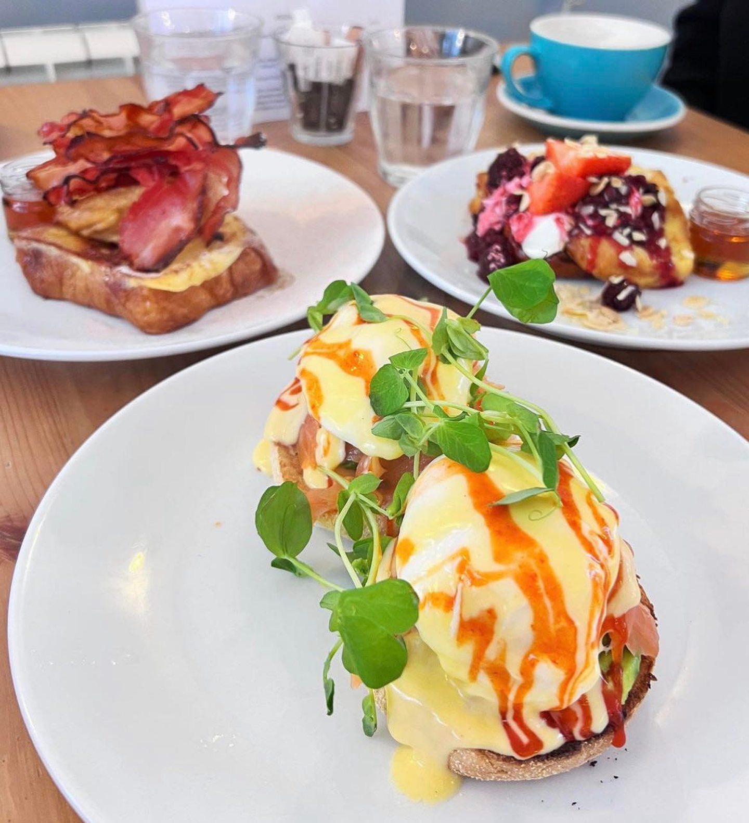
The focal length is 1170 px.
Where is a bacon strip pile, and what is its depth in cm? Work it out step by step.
Pixel: (151, 165)
Opposite edges: (39, 136), (237, 189)
Size in pixels = sqrt((237 - 39)^2 + (189 - 136)^2) = 205 px
Real size ≈ 10.9 cm
Depth = focal length * real size / size in pixels = 1170 * 10.9 / 205 = 62.2 cm
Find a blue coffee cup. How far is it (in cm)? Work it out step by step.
Pixel: (589, 64)
Opposite edges: (502, 73), (665, 54)
Size in pixels = sqrt((665 - 502)^2 + (73 - 54)^2) = 164 px
Real size ≈ 12.3 cm
Depth = focal length * real size / size in pixels = 1170 * 12.3 / 164 = 87.8 cm
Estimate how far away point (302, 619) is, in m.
0.459
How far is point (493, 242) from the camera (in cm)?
68.0
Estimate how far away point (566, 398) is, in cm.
54.6
